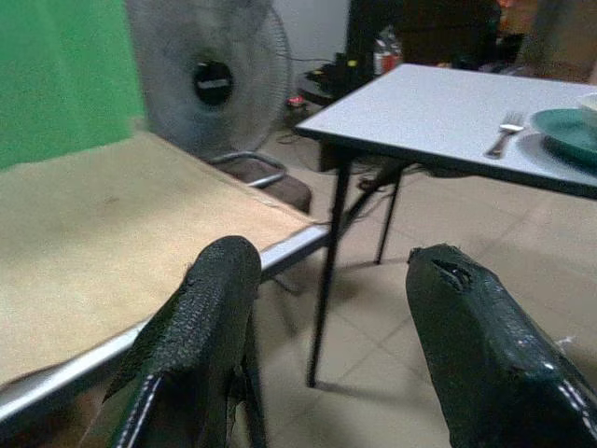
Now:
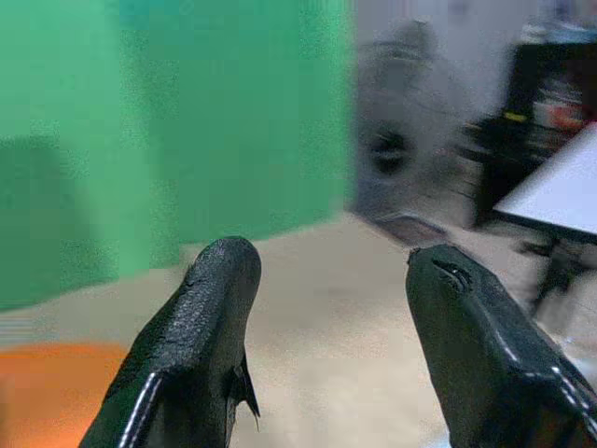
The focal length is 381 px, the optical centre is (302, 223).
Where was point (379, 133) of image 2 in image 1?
[197, 59]
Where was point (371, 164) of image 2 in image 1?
[192, 94]
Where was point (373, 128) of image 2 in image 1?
[190, 54]
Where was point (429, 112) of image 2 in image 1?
[251, 40]
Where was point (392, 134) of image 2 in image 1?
[213, 62]
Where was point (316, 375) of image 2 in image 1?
[70, 280]
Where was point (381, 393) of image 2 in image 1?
[141, 284]
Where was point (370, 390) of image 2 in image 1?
[130, 284]
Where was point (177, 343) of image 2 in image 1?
on the gripper
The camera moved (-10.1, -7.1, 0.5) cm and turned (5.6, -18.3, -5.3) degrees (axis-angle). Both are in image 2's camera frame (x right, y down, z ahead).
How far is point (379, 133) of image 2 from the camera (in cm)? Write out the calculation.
Match in image 1: (197, 59)
Lens distortion: small
Corrected for the turn = (197, 59) rotated by (-5.6, 18.3, 5.3) degrees = (335, 103)
Shift in x = 335 − 379 = -44 px
Pixels from centre = 335 − 302 = 33 px
Depth = (focal length × move right − pixels from centre × move ahead) ÷ shift = (381 × (-10.1) − 33 × 0.5) ÷ (-44) = (-3848.1 − 16.5) ÷ (-44) = -3864.6 ÷ (-44) = 87.8 cm
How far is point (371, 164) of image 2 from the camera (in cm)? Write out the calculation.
Match in image 1: (192, 94)
Lens distortion: small
Corrected for the turn = (192, 94) rotated by (-5.6, 18.3, 5.3) degrees = (328, 135)
Shift in x = 328 − 371 = -43 px
Pixels from centre = 328 − 302 = 26 px
Depth = (focal length × move right − pixels from centre × move ahead) ÷ shift = (381 × (-10.1) − 26 × 0.5) ÷ (-43) = (-3848.1 − 13) ÷ (-43) = -3861.1 ÷ (-43) = 89.8 cm
